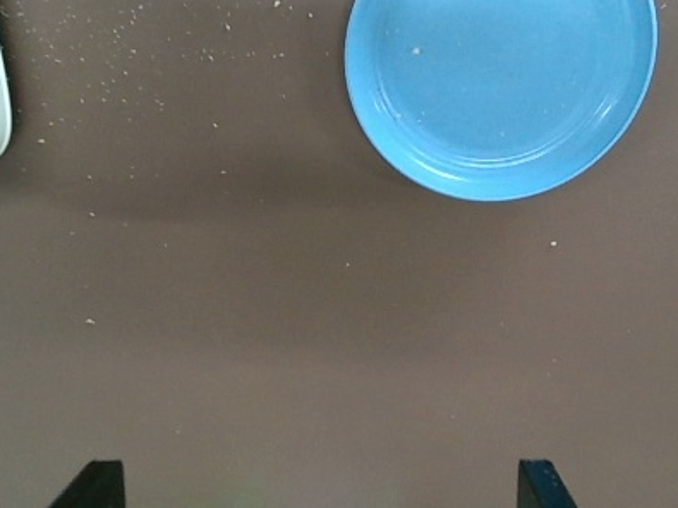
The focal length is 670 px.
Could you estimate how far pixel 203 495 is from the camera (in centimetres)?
66.5

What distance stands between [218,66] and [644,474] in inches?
21.06

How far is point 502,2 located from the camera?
0.415 meters

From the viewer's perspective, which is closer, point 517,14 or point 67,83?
point 517,14

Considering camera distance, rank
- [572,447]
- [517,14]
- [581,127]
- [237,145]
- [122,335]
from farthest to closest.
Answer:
1. [572,447]
2. [122,335]
3. [237,145]
4. [581,127]
5. [517,14]

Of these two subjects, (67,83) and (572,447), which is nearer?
(67,83)

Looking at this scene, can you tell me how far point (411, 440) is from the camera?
24.34 inches

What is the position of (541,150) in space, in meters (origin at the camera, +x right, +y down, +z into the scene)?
(0.143, -0.073, 0.461)

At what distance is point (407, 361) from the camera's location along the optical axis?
573 millimetres

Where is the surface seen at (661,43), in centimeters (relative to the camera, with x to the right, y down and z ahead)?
(21.8, -14.2, 43.1)

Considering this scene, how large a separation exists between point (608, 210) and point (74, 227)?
40.9 cm

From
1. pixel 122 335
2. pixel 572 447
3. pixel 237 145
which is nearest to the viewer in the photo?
pixel 237 145

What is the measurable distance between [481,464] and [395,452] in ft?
0.271

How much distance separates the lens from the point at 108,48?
0.448 m

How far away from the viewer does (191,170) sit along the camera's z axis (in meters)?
0.492

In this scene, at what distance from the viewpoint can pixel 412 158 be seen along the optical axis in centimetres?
46.2

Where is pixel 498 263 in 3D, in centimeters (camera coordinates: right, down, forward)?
(12.6, 0.7, 52.1)

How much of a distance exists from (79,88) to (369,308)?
27.3 cm

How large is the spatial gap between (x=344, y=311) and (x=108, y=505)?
0.407 metres

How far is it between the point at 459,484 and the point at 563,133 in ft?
1.193

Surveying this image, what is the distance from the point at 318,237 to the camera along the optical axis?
0.516 meters

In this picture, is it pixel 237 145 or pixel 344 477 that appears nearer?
pixel 237 145

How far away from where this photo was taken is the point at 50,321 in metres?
0.566
